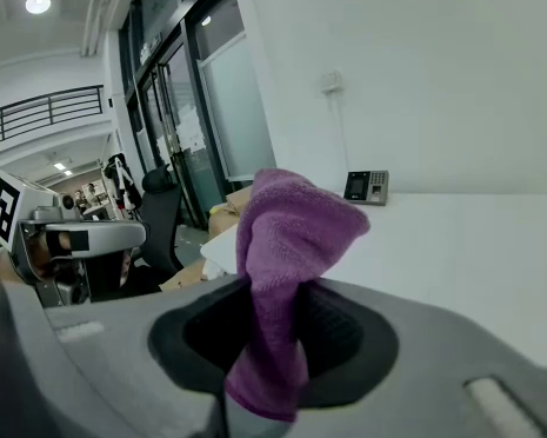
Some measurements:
Prompt: What's the z-distance of the cloth located at (289, 225) from the camera? Measure in centimeters. A rough figure will do. Don't use digits.
Response: nine centimetres

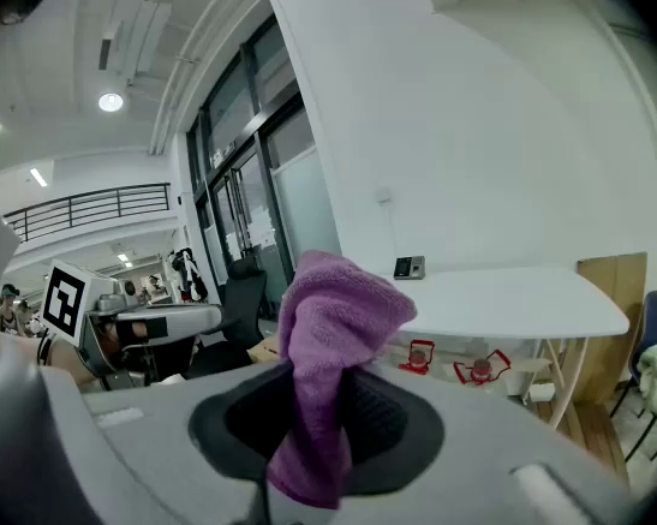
Prompt: What's the z-distance of the purple cloth located at (330, 363) from the camera? Measure in centimeters. A rough figure will do. Don't use digits.
Response: eight centimetres

